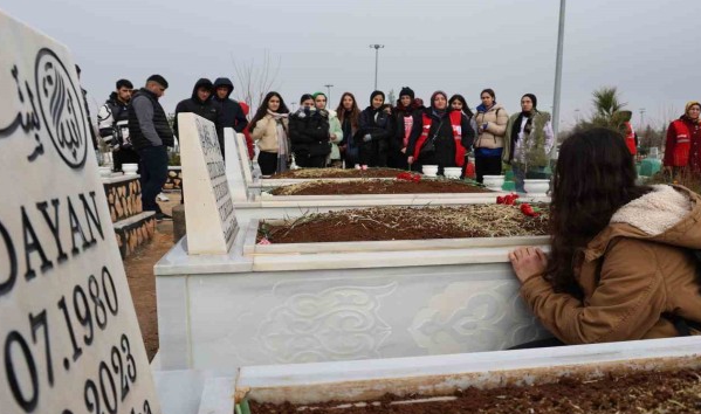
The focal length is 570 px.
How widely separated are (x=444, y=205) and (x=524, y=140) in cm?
464

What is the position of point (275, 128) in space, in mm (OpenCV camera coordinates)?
(-1104, -1169, 8378)

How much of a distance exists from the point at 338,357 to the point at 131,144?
19.7 feet

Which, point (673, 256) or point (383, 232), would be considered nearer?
point (673, 256)

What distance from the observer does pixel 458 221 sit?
315cm

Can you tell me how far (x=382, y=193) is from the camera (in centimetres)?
459

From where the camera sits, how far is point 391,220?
318 cm

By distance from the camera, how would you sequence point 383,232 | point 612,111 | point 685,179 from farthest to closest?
point 612,111, point 685,179, point 383,232

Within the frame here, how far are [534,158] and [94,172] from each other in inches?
319

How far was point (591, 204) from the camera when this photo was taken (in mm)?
2067

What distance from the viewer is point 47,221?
2.75 ft

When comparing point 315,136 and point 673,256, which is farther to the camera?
point 315,136

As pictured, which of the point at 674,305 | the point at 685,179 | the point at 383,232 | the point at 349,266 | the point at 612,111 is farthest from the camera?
the point at 612,111

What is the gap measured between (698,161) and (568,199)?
25.9 feet

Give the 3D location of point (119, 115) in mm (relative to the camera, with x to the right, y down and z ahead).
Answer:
(-3491, -1393, 8636)

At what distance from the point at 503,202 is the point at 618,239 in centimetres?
198

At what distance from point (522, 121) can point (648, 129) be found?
25.4 meters

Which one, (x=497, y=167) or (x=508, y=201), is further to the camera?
(x=497, y=167)

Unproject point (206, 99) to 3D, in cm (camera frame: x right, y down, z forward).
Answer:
(-198, -148, 784)

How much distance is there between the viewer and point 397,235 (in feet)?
9.19

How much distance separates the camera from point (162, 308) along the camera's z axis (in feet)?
7.52

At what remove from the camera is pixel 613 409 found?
1117mm

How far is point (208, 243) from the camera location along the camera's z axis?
2.42m
